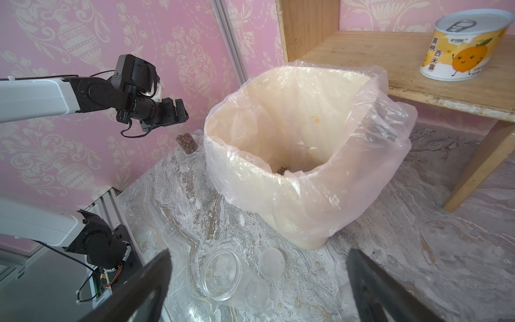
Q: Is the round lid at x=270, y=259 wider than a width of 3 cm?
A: Yes.
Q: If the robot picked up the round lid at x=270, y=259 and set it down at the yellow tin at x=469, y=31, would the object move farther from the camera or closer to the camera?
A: Closer.
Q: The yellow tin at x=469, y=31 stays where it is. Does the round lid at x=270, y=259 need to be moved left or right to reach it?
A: Right.
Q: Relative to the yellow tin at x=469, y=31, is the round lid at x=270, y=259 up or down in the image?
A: Down.
